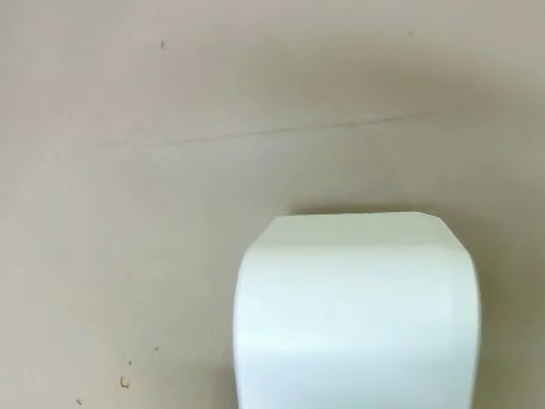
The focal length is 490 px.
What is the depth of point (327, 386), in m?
0.088
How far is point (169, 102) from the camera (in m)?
0.142
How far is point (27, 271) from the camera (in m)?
0.168
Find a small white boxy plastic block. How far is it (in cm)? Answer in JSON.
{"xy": [358, 303], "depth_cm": 8.6}
